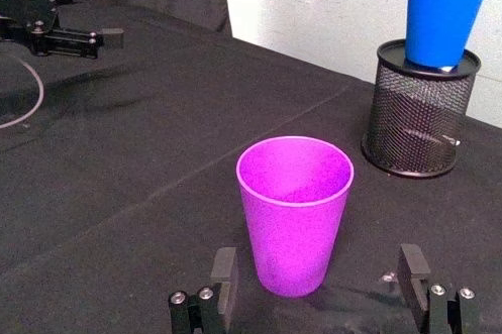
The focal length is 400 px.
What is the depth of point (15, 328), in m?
0.22
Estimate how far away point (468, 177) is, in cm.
35.1
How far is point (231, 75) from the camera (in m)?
0.54
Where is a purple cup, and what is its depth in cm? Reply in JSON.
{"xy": [296, 211], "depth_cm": 18.8}
